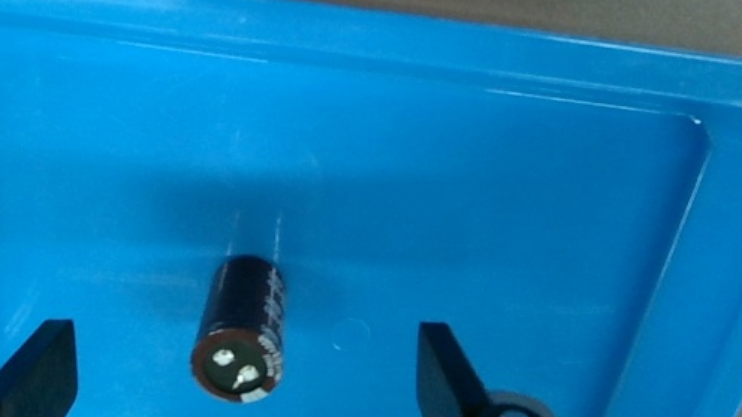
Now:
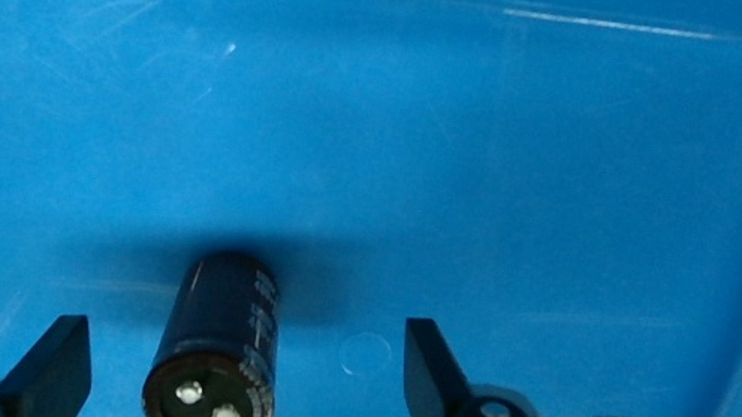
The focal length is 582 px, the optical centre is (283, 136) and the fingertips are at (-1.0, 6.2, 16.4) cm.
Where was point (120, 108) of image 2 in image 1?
[168, 151]
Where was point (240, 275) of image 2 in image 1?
[256, 275]
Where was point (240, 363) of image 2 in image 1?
[258, 337]
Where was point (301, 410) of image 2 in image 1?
[301, 370]
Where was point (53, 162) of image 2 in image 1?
[114, 189]
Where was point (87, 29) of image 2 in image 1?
[145, 95]
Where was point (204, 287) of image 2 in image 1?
[230, 284]
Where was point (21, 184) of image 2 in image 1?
[91, 206]
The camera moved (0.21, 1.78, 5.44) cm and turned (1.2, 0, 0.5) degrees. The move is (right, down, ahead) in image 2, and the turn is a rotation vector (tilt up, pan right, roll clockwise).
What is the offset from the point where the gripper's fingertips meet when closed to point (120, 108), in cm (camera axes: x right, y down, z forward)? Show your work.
Same point in image 1: (168, 151)
Lens distortion: small
Corrected for the turn = (168, 151) rotated by (-1.2, 0, -0.5) degrees = (168, 164)
Shift in y = 164 − 108 = 56 px
Pixels from centre = 164 − 136 = 28 px
Depth = (focal length × move down − pixels from centre × move ahead) ÷ shift = (582 × 1.78 − 28 × 5.44) ÷ 56 = (1035.96 − 152.32) ÷ 56 = 883.64 ÷ 56 = 15.8 cm
Right of the camera = (x − centre x) × depth ÷ focal length = (120 − 283) × 15.8 ÷ 582 = -4.4 cm
Down from the camera = (y − centre y) × depth ÷ focal length = (108 − 136) × 15.8 ÷ 582 = -0.8 cm
Offset = (right, down, depth) − fingertips = (-4.4, -0.8, 15.8) − (-1.0, 6.2, 16.4) = (-3.4, -7.0, -0.6) cm
Would the fingertips close on that exact spot? no
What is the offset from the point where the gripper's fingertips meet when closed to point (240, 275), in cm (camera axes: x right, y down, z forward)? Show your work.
Same point in image 1: (256, 275)
Lens distortion: small
Corrected for the turn = (256, 275) rotated by (-1.2, 0, -0.5) degrees = (257, 288)
Shift in x = 257 − 240 = 17 px
Pixels from centre = 257 − 283 = -26 px
Depth = (focal length × move right − pixels from centre × move ahead) ÷ shift = (582 × 0.21 − (-26) × 5.44) ÷ 17 = (122.22 − (-141.44)) ÷ 17 = 263.66 ÷ 17 = 15.5 cm
Right of the camera = (x − centre x) × depth ÷ focal length = (240 − 283) × 15.5 ÷ 582 = -1.1 cm
Down from the camera = (y − centre y) × depth ÷ focal length = (275 − 136) × 15.5 ÷ 582 = 3.7 cm
Offset = (right, down, depth) − fingertips = (-1.1, 3.7, 15.5) − (-1.0, 6.2, 16.4) = (-0.1, -2.5, -0.9) cm
Would the fingertips close on that exact spot? no
